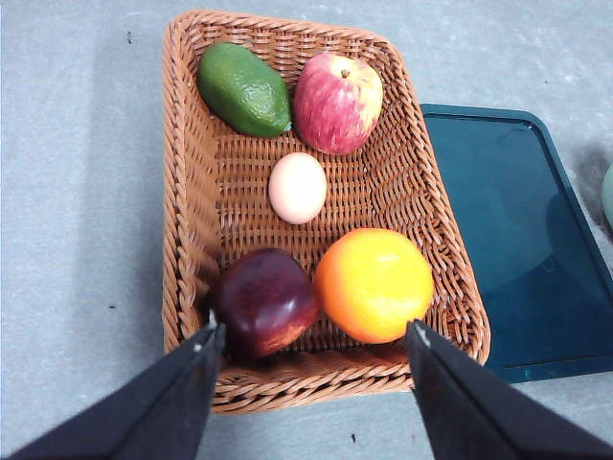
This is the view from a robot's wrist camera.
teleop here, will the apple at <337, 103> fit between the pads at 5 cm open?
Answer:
no
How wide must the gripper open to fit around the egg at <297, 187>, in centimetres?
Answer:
4.3 cm
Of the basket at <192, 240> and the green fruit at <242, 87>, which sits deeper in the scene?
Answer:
the green fruit
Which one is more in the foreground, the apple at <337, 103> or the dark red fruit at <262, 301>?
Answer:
the dark red fruit
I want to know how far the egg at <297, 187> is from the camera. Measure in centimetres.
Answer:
31.0 cm
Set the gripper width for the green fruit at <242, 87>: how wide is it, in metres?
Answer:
0.055 m
